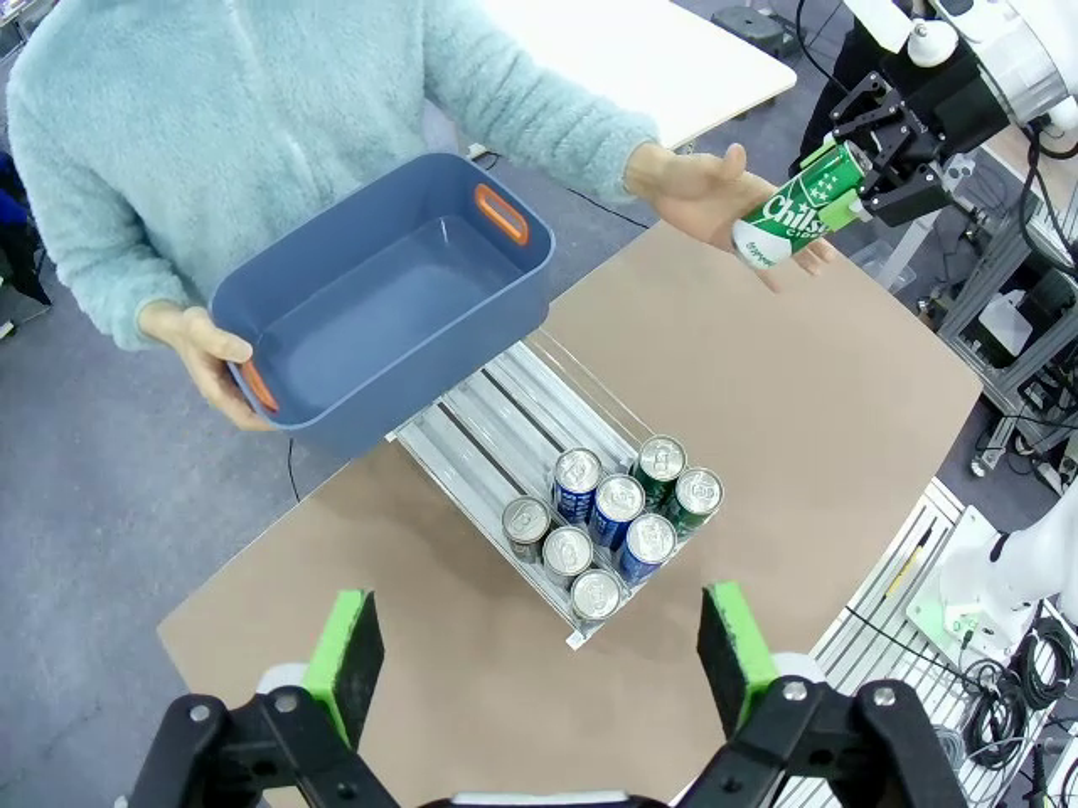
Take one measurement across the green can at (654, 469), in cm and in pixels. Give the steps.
Physical span ~ 4.7 cm
Opposite edges: (637, 459), (674, 482)
Span in pixels = sqrt((674 - 637)**2 + (482 - 459)**2) = 44 px
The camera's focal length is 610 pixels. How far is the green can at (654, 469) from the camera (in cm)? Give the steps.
Distance = focal length * physical span / span in pixels = 610 * 4.7 / 44 = 65.2 cm
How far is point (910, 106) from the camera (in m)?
0.32
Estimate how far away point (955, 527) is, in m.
0.86
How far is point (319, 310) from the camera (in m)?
0.63
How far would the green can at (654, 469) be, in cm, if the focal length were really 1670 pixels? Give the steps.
Distance = focal length * physical span / span in pixels = 1670 * 4.7 / 44 = 178.4 cm
